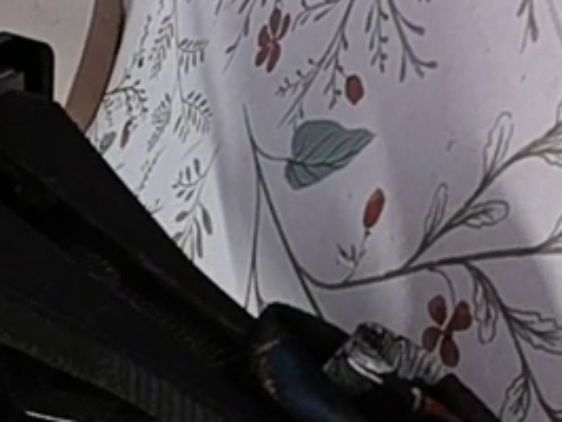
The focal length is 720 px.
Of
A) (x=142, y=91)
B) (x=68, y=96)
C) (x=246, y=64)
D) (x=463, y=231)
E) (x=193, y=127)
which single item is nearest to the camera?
(x=463, y=231)

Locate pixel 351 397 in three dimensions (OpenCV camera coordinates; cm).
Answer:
(1.0, 2.6, 9.8)

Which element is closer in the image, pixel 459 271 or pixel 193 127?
pixel 459 271

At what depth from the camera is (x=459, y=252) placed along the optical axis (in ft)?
0.396

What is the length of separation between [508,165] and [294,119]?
0.242ft

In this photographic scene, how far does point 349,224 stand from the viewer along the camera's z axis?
0.150m

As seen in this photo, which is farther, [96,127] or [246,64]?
[96,127]

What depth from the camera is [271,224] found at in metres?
0.177

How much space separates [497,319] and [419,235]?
0.026m

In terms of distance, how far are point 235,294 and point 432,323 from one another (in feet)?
0.240

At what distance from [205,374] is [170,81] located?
0.182 metres

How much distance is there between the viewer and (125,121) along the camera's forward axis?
30.3 cm

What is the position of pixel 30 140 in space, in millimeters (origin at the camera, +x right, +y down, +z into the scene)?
(-43, -12, 119)

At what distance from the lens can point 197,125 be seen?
0.232 meters

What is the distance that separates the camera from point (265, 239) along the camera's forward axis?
0.587 feet

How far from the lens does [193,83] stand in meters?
0.244

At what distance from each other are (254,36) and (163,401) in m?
0.137

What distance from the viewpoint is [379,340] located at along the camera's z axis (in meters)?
0.099

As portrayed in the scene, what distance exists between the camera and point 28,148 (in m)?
0.117

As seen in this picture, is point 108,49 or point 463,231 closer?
point 463,231

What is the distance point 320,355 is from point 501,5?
0.071 m

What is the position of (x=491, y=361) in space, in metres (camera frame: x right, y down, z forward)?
(0.033, 0.024, 0.109)

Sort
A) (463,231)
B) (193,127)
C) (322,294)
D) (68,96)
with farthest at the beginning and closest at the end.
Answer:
(68,96) > (193,127) > (322,294) > (463,231)
